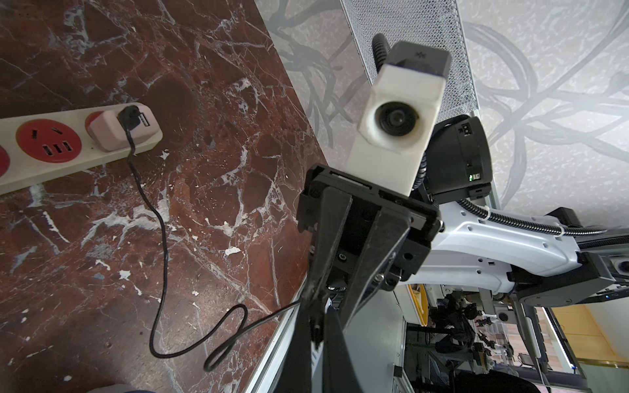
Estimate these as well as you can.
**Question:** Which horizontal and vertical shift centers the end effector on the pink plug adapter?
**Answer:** Left by 18.6 centimetres, then up by 5.0 centimetres.

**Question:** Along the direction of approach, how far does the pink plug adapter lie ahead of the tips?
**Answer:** 13.8 centimetres.

